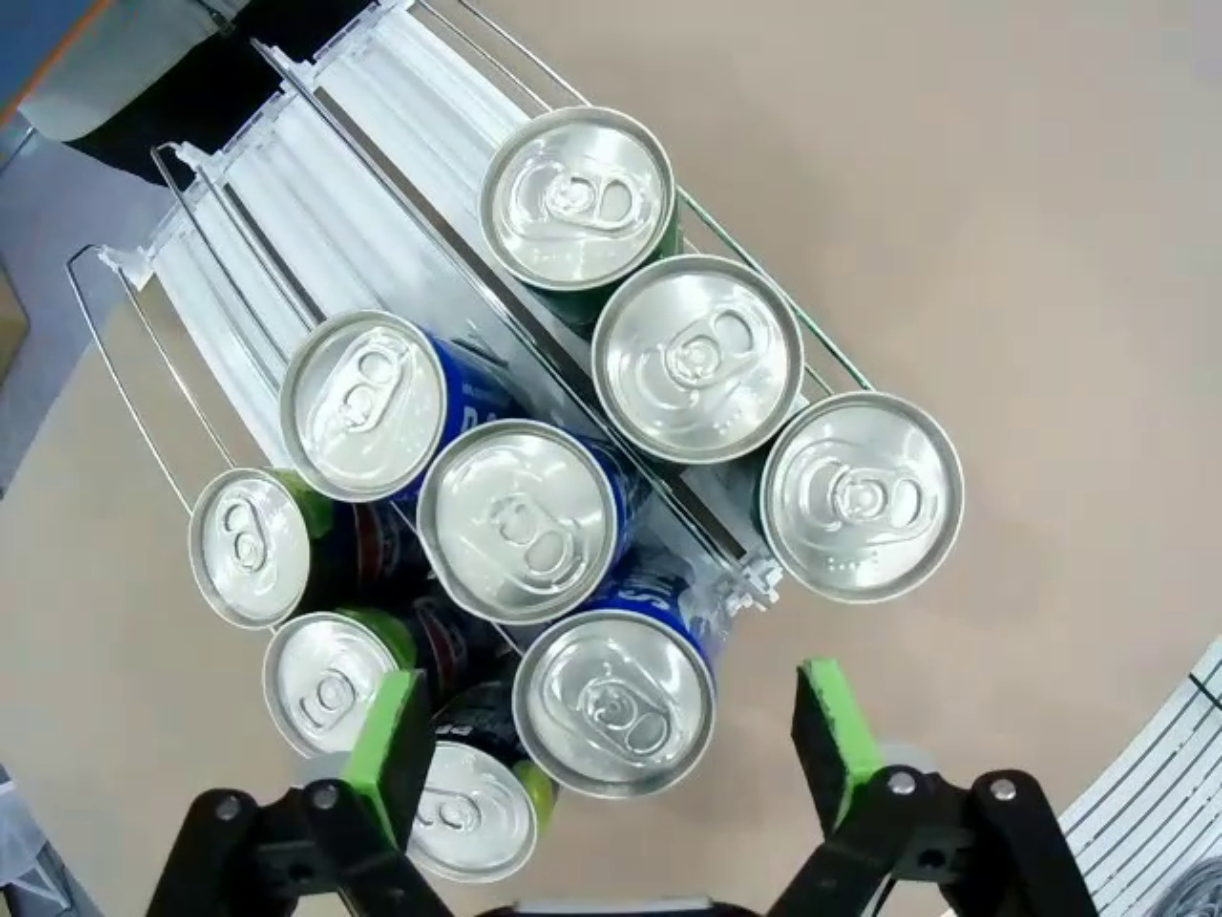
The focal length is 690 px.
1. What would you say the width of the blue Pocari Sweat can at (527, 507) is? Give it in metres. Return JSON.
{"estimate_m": 0.053}
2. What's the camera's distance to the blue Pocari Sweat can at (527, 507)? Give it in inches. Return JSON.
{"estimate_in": 6.7}
